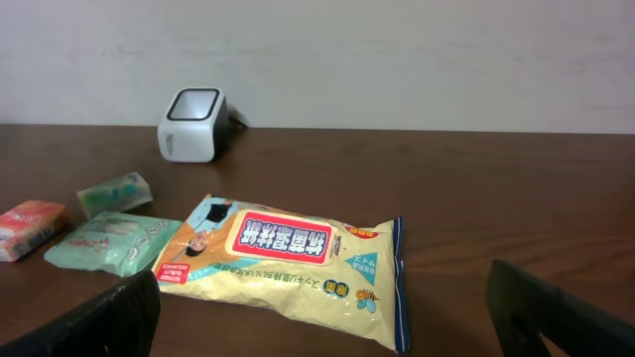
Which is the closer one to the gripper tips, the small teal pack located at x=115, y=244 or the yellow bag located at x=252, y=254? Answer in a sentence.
Weighing the small teal pack located at x=115, y=244 against the yellow bag, the one closer to the hand is the yellow bag.
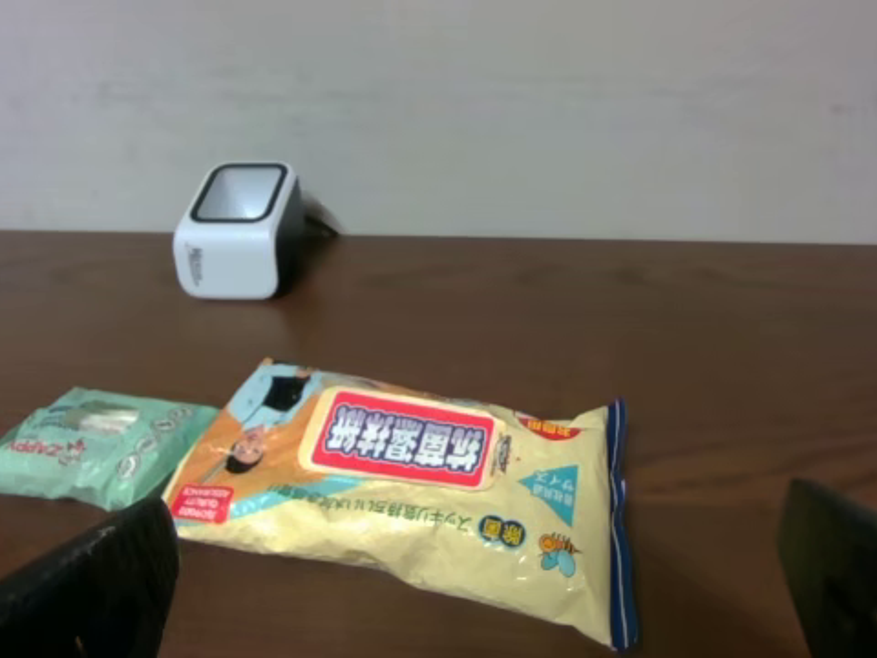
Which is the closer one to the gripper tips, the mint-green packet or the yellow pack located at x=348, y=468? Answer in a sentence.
Weighing the mint-green packet against the yellow pack, the one closer to the hand is the yellow pack.
